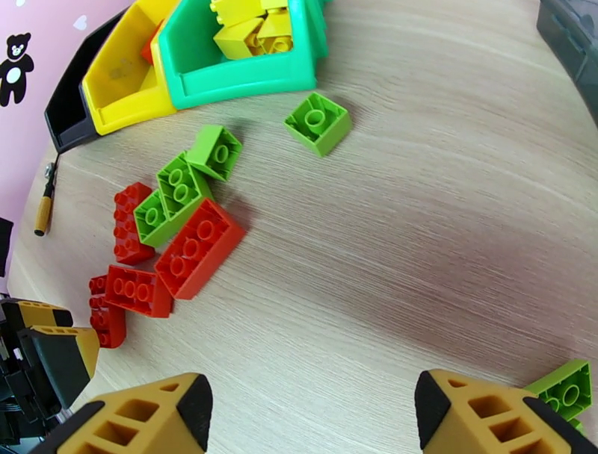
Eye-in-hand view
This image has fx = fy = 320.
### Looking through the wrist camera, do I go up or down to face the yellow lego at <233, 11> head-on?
up

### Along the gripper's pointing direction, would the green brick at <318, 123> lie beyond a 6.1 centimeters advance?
Yes

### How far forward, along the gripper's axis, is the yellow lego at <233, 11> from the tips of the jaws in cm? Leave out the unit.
21.9

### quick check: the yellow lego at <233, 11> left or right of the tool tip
left

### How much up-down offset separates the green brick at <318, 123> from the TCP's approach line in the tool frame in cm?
up by 6.0

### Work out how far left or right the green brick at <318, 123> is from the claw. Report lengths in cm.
right by 0.4

